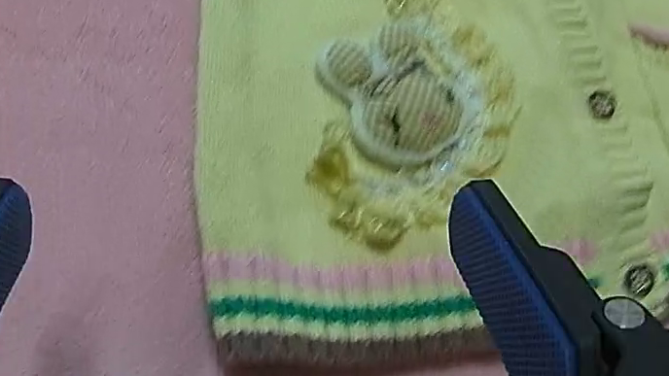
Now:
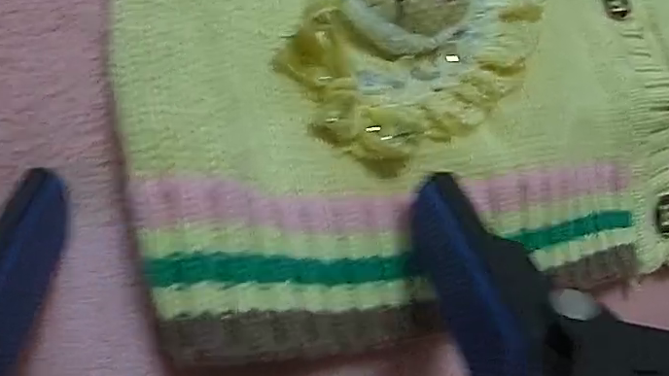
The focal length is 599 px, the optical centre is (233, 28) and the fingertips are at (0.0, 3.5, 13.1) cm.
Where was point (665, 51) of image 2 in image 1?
[663, 135]
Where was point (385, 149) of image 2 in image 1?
[377, 235]
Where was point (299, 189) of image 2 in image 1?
[317, 261]
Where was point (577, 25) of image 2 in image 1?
[559, 130]
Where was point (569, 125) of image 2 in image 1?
[536, 213]
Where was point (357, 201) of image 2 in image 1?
[357, 269]
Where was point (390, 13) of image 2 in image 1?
[389, 139]
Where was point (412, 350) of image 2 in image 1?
[399, 373]
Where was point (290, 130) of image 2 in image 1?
[314, 222]
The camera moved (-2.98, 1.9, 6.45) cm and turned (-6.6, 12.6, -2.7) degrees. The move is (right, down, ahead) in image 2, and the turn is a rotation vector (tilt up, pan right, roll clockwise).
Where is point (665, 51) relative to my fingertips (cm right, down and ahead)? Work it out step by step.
In image 1: (663, 135)
Lens distortion: significant, but it mostly cancels in the depth
With the camera's turn undone = (663, 135) rotated by (6.6, -12.6, 2.7) degrees = (481, 71)
Parallax in x = 481 - 665 = -184 px
Pixels from centre = 481 - 233 = 248 px
Depth = (focal length × move right - pixels from centre × move ahead) / parallax = (599 × (-2.98) - 248 × 6.45) / (-184) = (-1785.02 - 1599.6) / (-184) = -3384.62 / (-184) = 18.4 cm
Right of the camera ≈ 16.4 cm
Down from the camera ≈ 0.9 cm
Offset = (right, down, depth) - fingertips = (16.4, 0.9, 18.4) - (0.0, 3.5, 13.1) = (16.4, -2.6, 5.3) cm
If I closed now, would that point be between the fingertips? no
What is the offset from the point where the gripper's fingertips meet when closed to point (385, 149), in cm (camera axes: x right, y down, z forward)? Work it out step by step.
In image 1: (377, 235)
Lens distortion: significant, but it mostly cancels in the depth
With the camera's turn undone = (377, 235) rotated by (6.6, -12.6, 2.7) degrees = (232, 159)
Parallax in x = 232 - 385 = -153 px
Pixels from centre = 232 - 233 = -1 px
Depth = (focal length × move right - pixels from centre × move ahead) / parallax = (599 × (-2.98) - (-1) × 6.45) / (-153) = (-1785.02 - (-6.45)) / (-153) = -1778.57 / (-153) = 11.6 cm
Right of the camera ≈ 3.1 cm
Down from the camera ≈ 2.4 cm
Offset = (right, down, depth) - fingertips = (3.1, 2.4, 11.6) - (0.0, 3.5, 13.1) = (3.1, -1.1, -1.5) cm
If I closed now, would that point be between the fingertips? maybe
